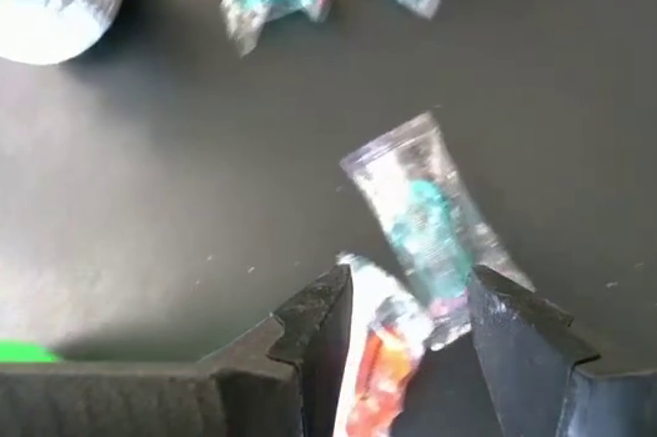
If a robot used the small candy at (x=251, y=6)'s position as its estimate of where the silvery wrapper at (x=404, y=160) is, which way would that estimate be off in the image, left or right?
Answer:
left
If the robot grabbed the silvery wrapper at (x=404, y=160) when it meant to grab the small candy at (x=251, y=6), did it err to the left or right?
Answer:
right
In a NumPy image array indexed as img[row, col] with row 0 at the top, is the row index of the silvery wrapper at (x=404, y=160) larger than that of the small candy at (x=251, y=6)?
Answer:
yes
